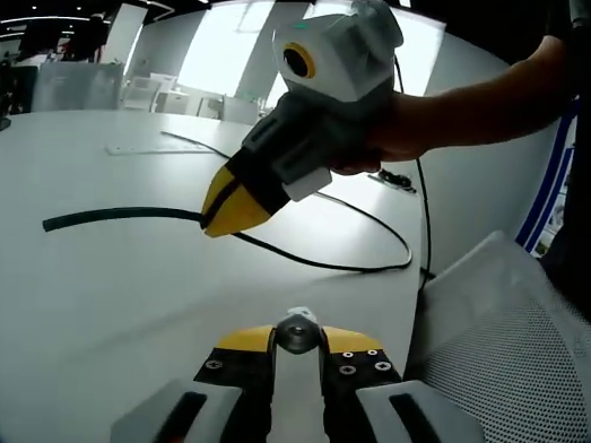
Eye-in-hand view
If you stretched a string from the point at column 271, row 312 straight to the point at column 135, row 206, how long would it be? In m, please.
My estimate is 0.222 m.
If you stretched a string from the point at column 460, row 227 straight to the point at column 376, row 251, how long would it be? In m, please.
My estimate is 2.254 m.
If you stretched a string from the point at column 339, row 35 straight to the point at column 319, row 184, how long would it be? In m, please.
My estimate is 0.098 m.
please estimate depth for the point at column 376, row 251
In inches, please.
About 16.5 in from the camera.
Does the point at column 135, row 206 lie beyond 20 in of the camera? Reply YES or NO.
NO
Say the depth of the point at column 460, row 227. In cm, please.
Maybe 204.9 cm.
